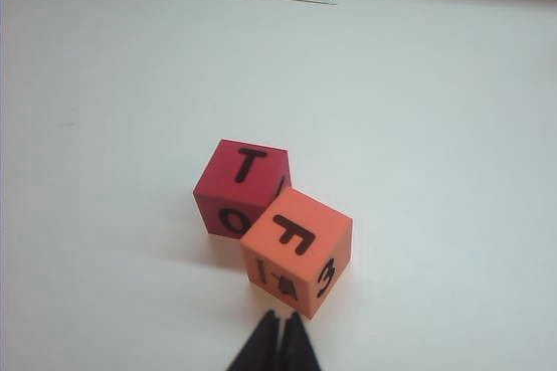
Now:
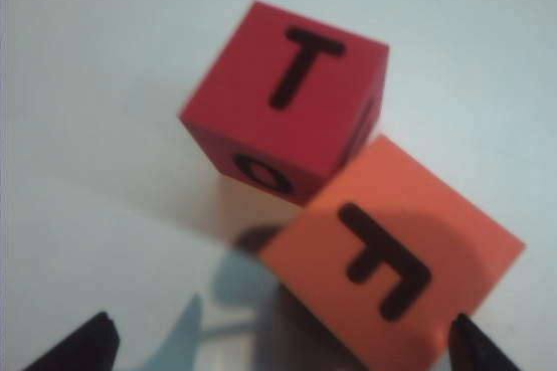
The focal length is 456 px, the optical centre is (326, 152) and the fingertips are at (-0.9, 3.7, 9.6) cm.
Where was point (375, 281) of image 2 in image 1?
[292, 241]
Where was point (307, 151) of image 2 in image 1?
[255, 197]
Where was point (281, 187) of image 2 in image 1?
[243, 224]
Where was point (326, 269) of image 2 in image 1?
[270, 240]
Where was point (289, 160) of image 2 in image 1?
[248, 202]
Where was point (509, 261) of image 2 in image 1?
[347, 226]
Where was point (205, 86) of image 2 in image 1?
[204, 177]
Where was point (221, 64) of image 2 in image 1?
[210, 167]
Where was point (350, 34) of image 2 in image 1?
[268, 148]
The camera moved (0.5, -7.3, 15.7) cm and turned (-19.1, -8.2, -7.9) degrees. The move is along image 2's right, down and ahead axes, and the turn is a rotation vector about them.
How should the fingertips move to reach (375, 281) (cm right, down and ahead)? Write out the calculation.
Match in image 1: (292, 241)
Lens distortion: small
Corrected for the turn = (292, 241) rotated by (19.1, 8.2, 7.9) degrees = (357, 87)
Parallax in y = 87 - 281 = -194 px
Pixels from centre = 87 - 152 = -65 px
Depth = (focal length · move down - pixels from centre · move ahead) / parallax = (456 · (-7.3) - (-65) · 15.7) / (-194) = (-3328.8 - (-1020.5)) / (-194) = -2308.3 / (-194) = 11.9 cm
Right of the camera = (x - centre x) · depth / focal length = (375 - 326) · 11.9 / 456 = 1.3 cm
Down from the camera = (y - centre y) · depth / focal length = (281 - 152) · 11.9 / 456 = 3.4 cm
Offset = (right, down, depth) - fingertips = (1.3, 3.4, 11.9) - (-0.9, 3.7, 9.6) = (2.2, -0.3, 2.3) cm
Between the fingers? no
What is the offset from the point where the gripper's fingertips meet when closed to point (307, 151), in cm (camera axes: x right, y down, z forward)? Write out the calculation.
Match in image 1: (255, 197)
Lens distortion: small
Corrected for the turn = (255, 197) rotated by (19.1, 8.2, 7.9) degrees = (325, 38)
Parallax in y = 38 - 151 = -113 px
Pixels from centre = 38 - 152 = -114 px
Depth = (focal length · move down - pixels from centre · move ahead) / parallax = (456 · (-7.3) - (-114) · 15.7) / (-113) = (-3328.8 - (-1789.8)) / (-113) = -1539 / (-113) = 13.6 cm
Right of the camera = (x - centre x) · depth / focal length = (307 - 326) · 13.6 / 456 = -0.6 cm
Down from the camera = (y - centre y) · depth / focal length = (151 - 152) · 13.6 / 456 = 0.0 cm
Offset = (right, down, depth) - fingertips = (-0.6, 0.0, 13.6) - (-0.9, 3.7, 9.6) = (0.3, -3.7, 4.0) cm
Between the fingers? no
